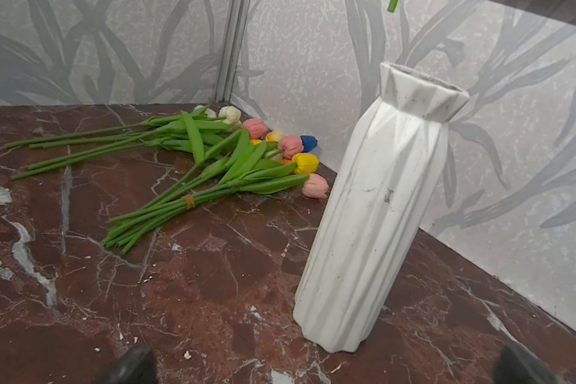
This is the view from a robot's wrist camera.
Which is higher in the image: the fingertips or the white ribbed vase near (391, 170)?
The white ribbed vase near (391, 170)
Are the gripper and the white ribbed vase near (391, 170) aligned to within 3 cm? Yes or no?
No
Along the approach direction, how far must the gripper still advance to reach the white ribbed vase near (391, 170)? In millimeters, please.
About 164 mm
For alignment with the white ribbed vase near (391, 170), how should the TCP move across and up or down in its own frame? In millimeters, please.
Right 54 mm, down 32 mm
